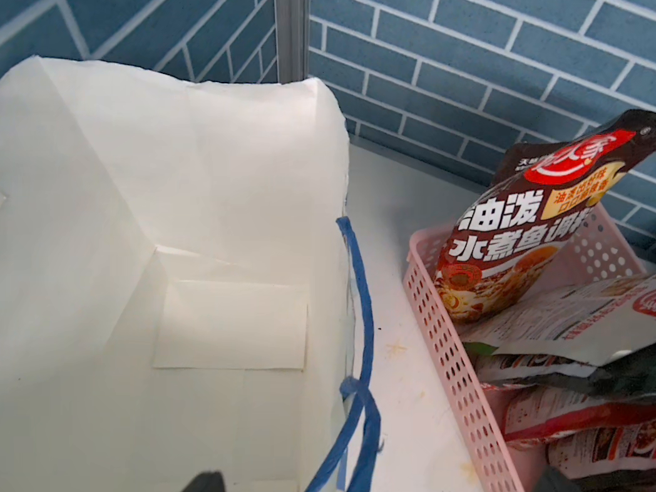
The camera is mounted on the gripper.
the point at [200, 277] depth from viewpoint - 47 cm
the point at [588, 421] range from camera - 30 cm
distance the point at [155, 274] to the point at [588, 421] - 40 cm
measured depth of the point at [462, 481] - 40 cm
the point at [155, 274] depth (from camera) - 43 cm
